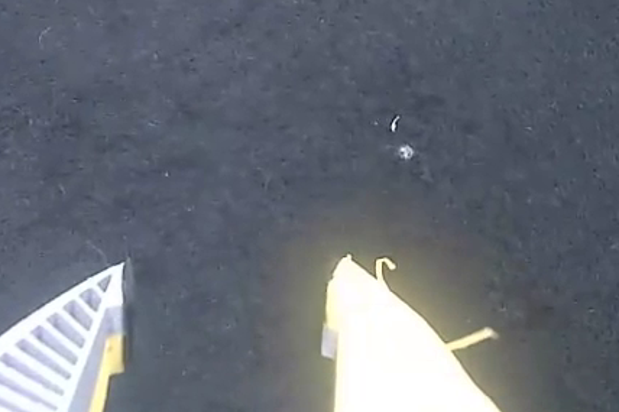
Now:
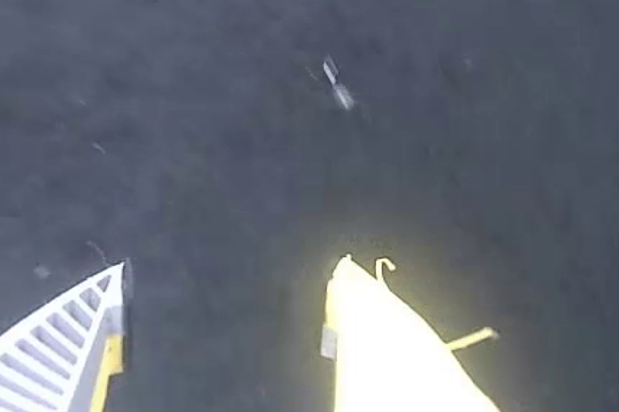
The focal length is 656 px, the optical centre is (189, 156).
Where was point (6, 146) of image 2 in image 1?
[75, 157]
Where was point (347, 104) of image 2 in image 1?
[406, 146]
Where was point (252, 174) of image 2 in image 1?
[308, 206]
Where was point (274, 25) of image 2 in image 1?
[340, 61]
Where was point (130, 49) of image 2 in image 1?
[200, 73]
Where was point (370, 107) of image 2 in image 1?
[429, 151]
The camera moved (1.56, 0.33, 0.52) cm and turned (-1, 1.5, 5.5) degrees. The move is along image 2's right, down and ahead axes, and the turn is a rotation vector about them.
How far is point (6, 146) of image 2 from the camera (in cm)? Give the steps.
Same point in image 1: (75, 157)
Lens distortion: small
Corrected for the turn = (75, 157) rotated by (1, -1.5, -5.5) degrees = (57, 157)
Disparity in x = 57 - 6 = 51 px
Pixels from centre = 57 - 189 = -132 px
Depth = (focal length * move right - pixels from centre * move ahead) / disparity = (656 * 1.56 - (-132) * 0.52) / 51 = (1023.36 - (-68.64)) / 51 = 1092 / 51 = 21.4 cm
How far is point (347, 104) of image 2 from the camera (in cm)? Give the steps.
Same point in image 1: (406, 146)
Lens distortion: small
Corrected for the turn = (406, 146) rotated by (1, -1.5, -5.5) degrees = (385, 115)
Disparity in x = 385 - 347 = 38 px
Pixels from centre = 385 - 189 = 196 px
Depth = (focal length * move right - pixels from centre * move ahead) / disparity = (656 * 1.56 - 196 * 0.52) / 38 = (1023.36 - 101.92) / 38 = 921.44 / 38 = 24.2 cm
